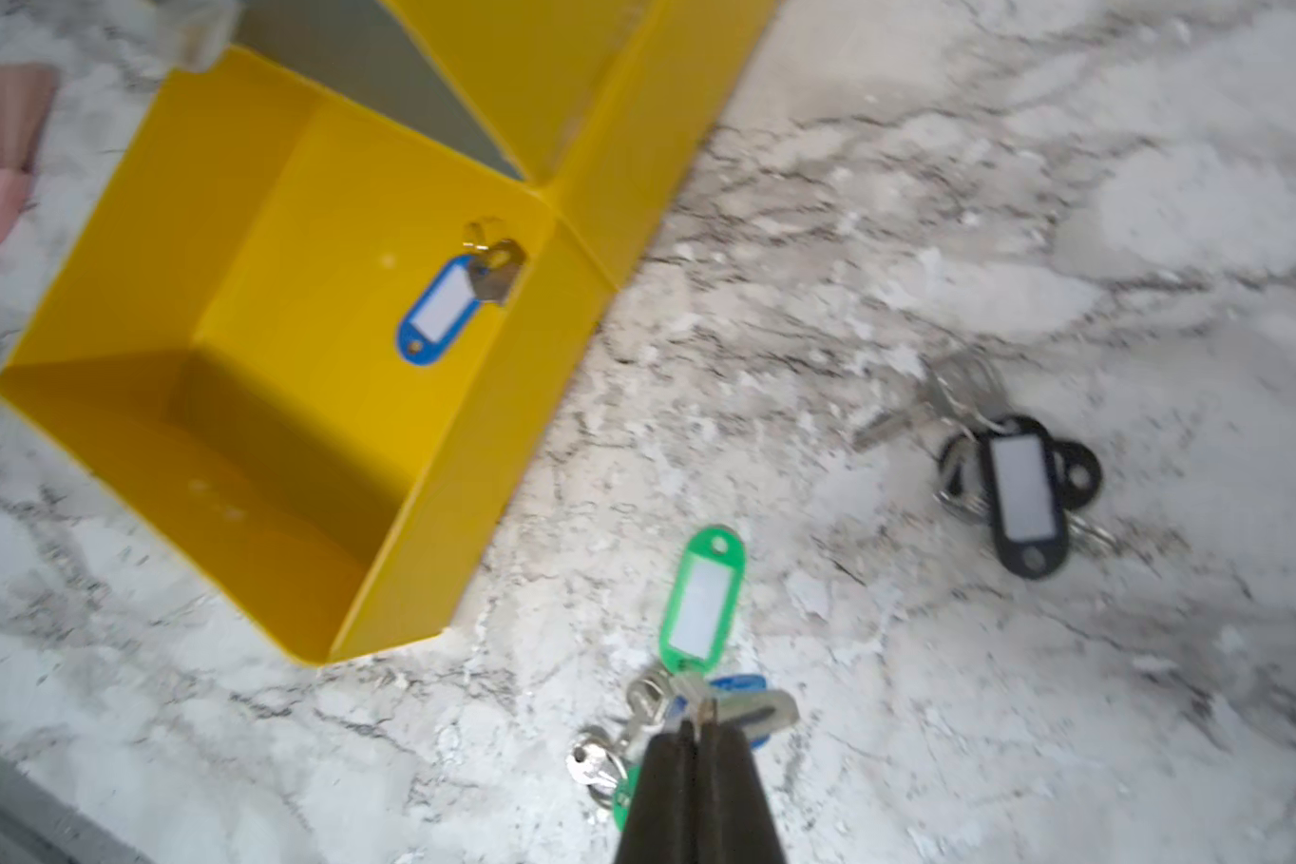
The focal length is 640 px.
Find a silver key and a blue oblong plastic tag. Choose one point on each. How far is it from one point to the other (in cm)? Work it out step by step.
Silver key: pixel (962, 395), depth ≈ 21.8 cm
Blue oblong plastic tag: pixel (443, 308), depth ≈ 25.8 cm
Difference across the image ≈ 19.5 cm
Depth difference = 25.8 − 21.8 = 4.0 cm
Straight-line distance = √(difference across the image² + depth difference²) = √(19.5² + 4.0²) = 19.9 cm
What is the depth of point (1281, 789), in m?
0.179
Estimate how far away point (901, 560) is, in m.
0.212
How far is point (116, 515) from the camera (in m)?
0.287
